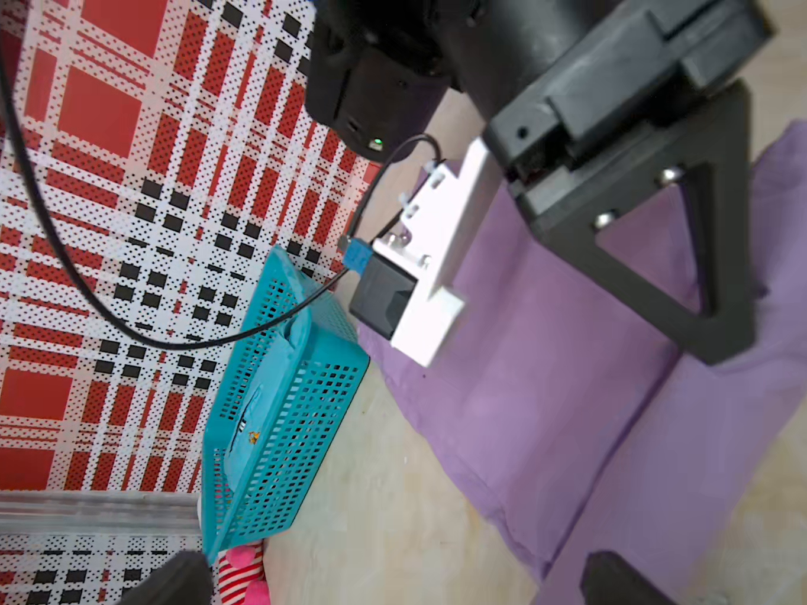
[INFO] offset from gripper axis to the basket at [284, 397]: left 110mm and down 141mm
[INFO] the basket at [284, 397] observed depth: 416mm
